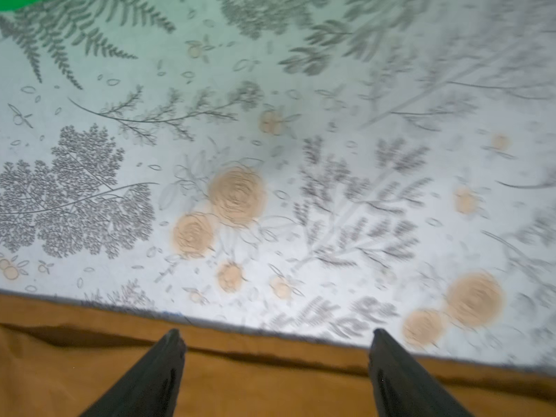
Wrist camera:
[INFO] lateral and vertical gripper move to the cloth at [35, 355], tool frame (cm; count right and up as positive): -17.9, -7.9
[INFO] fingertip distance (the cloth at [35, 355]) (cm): 20.1
